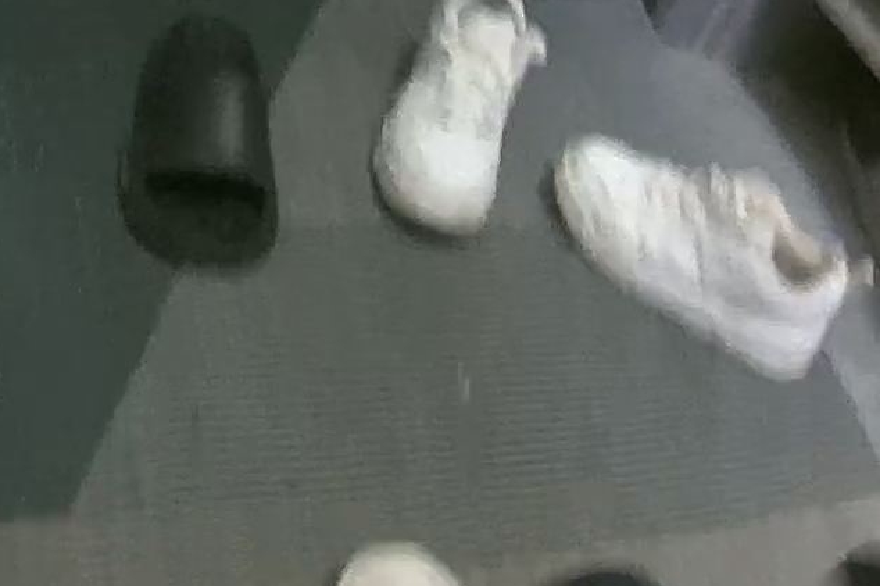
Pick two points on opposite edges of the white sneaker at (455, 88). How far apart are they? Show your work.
True span ≈ 9.4 cm
Opposite edges: (410, 72), (510, 108)
Span in the image = √((510 - 410)² + (108 - 72)²) = 106 px
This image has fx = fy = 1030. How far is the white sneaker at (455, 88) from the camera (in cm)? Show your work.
Distance = focal length · true span / span in the image = 1030 · 9.4 / 106 = 91.3 cm
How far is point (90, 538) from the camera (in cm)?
64.2
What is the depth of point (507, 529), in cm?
71.0
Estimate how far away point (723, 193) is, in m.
0.82
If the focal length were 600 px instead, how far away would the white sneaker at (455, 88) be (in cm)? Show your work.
Distance = focal length · true span / span in the image = 600 · 9.4 / 106 = 53.2 cm
